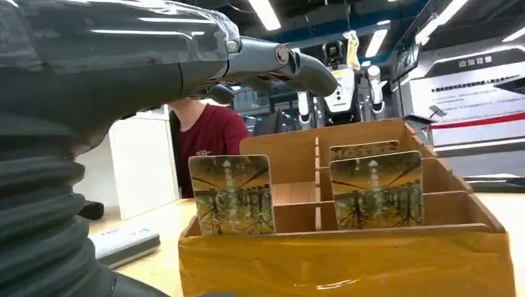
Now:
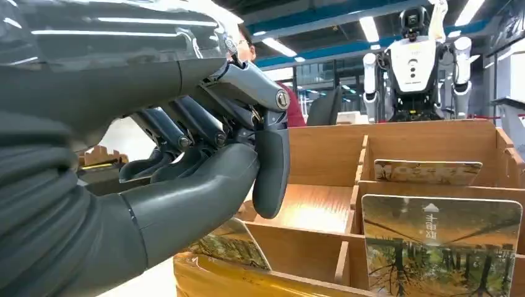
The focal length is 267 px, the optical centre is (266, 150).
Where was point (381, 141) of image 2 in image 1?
[329, 139]
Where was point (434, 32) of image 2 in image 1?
[351, 61]
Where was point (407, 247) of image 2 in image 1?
[361, 196]
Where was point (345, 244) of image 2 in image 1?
[318, 209]
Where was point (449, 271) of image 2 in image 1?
[388, 207]
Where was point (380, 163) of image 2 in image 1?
[334, 149]
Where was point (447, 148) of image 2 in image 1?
[375, 141]
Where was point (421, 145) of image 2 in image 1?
[358, 141]
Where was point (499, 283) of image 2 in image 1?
[416, 208]
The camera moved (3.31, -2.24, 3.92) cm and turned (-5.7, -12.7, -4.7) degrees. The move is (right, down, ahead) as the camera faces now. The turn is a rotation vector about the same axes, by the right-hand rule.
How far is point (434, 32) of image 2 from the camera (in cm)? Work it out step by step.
In image 1: (351, 61)
Lens distortion: small
Without the rotation = (351, 61) rotated by (5.7, 12.7, 4.7) degrees = (437, 30)
Parallax in x = 437 − 434 = 3 px, too small to triangulate
Estimated depth ≈ 157.4 cm
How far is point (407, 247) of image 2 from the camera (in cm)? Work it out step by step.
In image 1: (361, 196)
Lens distortion: small
Without the rotation = (361, 196) rotated by (5.7, 12.7, 4.7) degrees = (429, 183)
Parallax in y = 183 − 247 = -64 px
Pixels from centre = 183 − 150 = 33 px
Depth = (focal length × move down − pixels from centre × move ahead) / parallax = (267 × (-2.24) − 33 × 3.92) / (-64) = (-598.08 − 129.36) / (-64) = -727.44 / (-64) = 11.4 cm
